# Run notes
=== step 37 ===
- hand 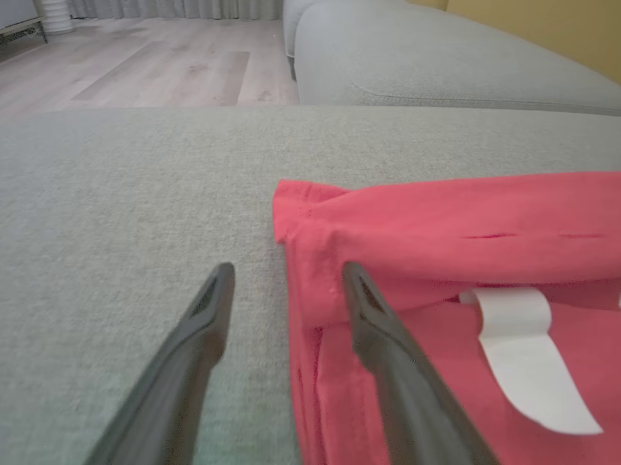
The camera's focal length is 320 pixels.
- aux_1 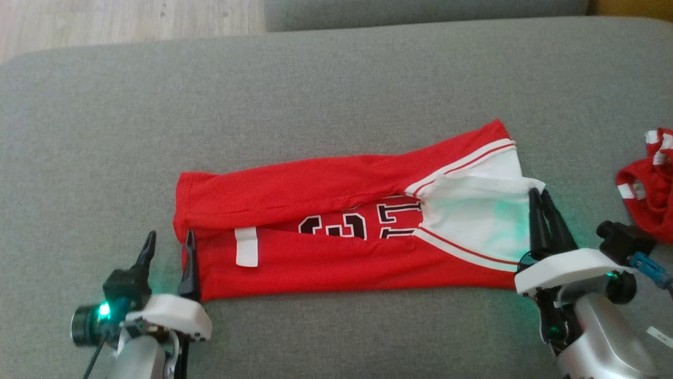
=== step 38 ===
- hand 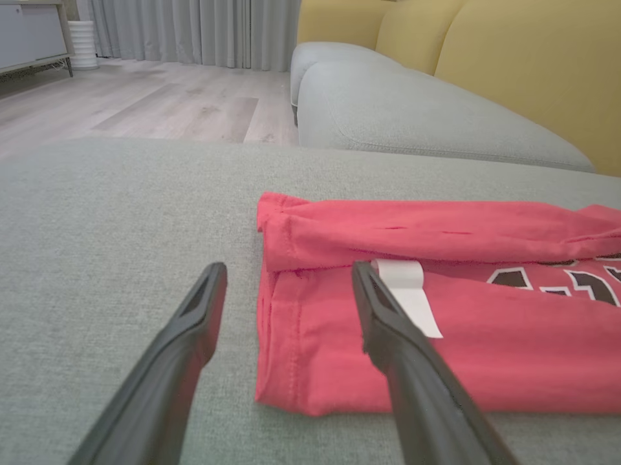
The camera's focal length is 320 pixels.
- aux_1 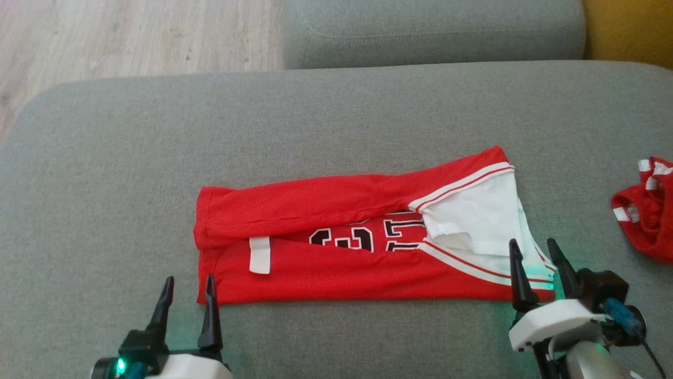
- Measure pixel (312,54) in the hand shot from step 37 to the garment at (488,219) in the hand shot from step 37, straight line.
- around 90.4 cm
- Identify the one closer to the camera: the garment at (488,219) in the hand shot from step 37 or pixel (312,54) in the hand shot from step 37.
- the garment at (488,219) in the hand shot from step 37
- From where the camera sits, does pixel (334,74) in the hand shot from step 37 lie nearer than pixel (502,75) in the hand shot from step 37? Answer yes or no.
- no
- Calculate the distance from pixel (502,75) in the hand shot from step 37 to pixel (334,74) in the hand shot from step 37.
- around 28.4 cm
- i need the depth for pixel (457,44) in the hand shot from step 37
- around 62.8 cm
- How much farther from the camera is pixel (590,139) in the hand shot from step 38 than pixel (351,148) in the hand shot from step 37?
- 50.2 cm
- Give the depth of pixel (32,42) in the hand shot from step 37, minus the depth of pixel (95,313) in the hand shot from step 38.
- 189.2 cm
